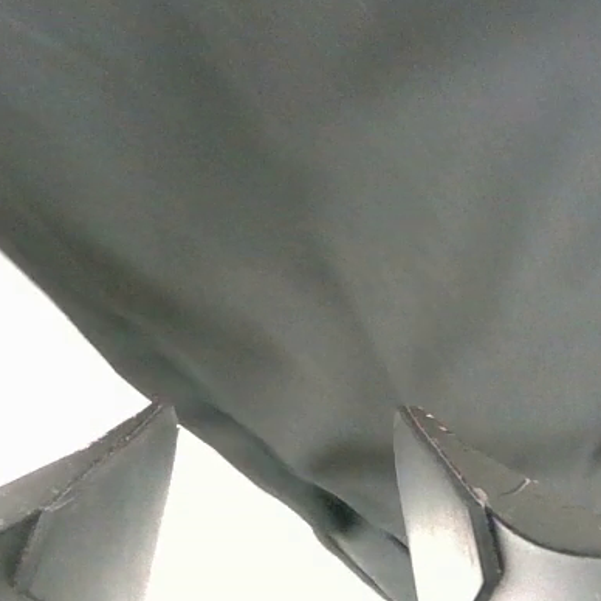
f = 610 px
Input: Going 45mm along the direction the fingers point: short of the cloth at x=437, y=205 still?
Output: Yes.
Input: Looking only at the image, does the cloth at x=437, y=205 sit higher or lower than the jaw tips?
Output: The cloth at x=437, y=205 is higher in the image.
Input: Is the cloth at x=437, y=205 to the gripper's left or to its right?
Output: Should be right.
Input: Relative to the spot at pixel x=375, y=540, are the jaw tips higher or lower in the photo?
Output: In the photo, the jaw tips appear higher than the spot at pixel x=375, y=540.
